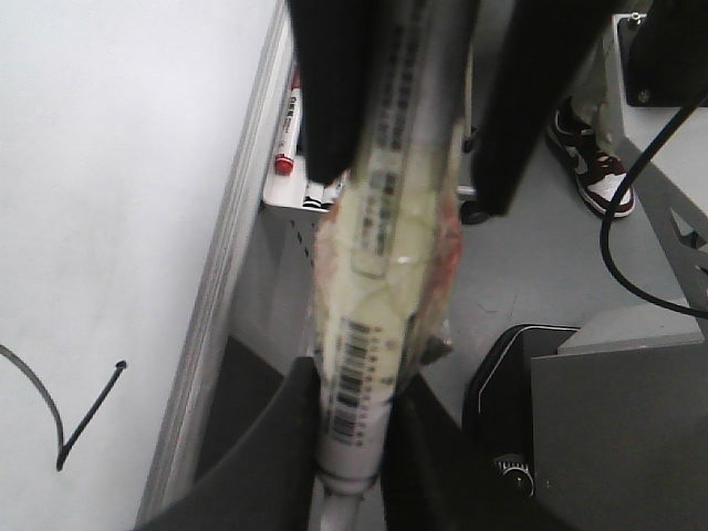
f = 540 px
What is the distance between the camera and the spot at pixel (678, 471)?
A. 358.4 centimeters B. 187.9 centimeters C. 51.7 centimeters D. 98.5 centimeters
C
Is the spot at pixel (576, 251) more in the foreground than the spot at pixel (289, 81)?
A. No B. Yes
A
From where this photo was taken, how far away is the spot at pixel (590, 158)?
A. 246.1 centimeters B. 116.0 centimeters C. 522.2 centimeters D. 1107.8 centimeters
B
